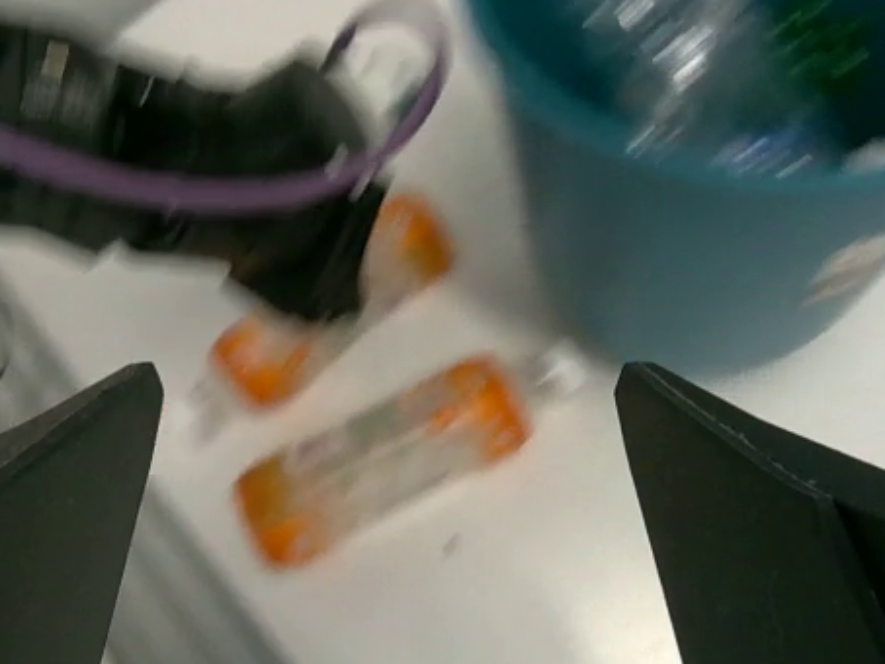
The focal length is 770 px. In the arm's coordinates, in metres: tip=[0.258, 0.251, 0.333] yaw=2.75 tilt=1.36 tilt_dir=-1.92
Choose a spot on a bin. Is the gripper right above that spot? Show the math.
Bin: at (700, 239)
Where the gripper would land: (513, 589)
Error right in the picture ≈ 0.097 m
Error up in the picture ≈ 0.103 m
Picture right, in the arm's axes = (cos(yaw), sin(yaw)) = (cos(2.75), sin(2.75)) = (-0.924, 0.382)
Picture up, in the arm's axes = (-sin(yaw), cos(yaw)) = (-0.382, -0.924)
Move = error right × picture right + error up × picture up = 0.097 × (-0.924, 0.382) + 0.103 × (-0.382, -0.924) = (-0.129, -0.058) m
New position = tip + move = (0.258, 0.251) + (-0.129, -0.058) = (0.129, 0.193) m
Length of the move = √((-0.129)² + (-0.058)²) = 0.141 m
Lined up (within 0.02 m)? 0.141 ≥ 0.02, so no
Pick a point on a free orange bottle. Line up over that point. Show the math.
Free orange bottle: at (376, 452)
Where the gripper would land: (513, 589)
Error right in the picture ≈ -0.072 m
Error up in the picture ≈ 0.075 m
Picture right, in the arm's axes = (cos(yaw), sin(yaw)) = (cos(2.75), sin(2.75)) = (-0.924, 0.382)
Picture up, in the arm's axes = (-sin(yaw), cos(yaw)) = (-0.382, -0.924)
Move = error right × picture right + error up × picture up = -0.072 × (-0.924, 0.382) + 0.075 × (-0.382, -0.924) = (0.038, -0.097) m
New position = tip + move = (0.258, 0.251) + (0.038, -0.097) = (0.296, 0.154) m
Length of the move = √(0.038² + (-0.097)²) = 0.104 m
Already lined up (within 0.02 m)? 0.104 ≥ 0.02, so no
